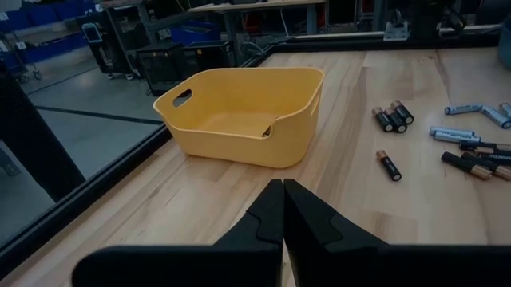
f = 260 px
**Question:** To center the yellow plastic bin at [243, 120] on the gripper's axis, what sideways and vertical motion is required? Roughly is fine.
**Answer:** Left: 3 cm and down: 5 cm.

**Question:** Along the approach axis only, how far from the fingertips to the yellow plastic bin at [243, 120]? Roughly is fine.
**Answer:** 31 cm.

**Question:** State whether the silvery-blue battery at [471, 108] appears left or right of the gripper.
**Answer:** Right.

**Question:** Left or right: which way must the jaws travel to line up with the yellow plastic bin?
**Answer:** Left.

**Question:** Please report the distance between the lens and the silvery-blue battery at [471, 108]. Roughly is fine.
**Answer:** 34 cm.

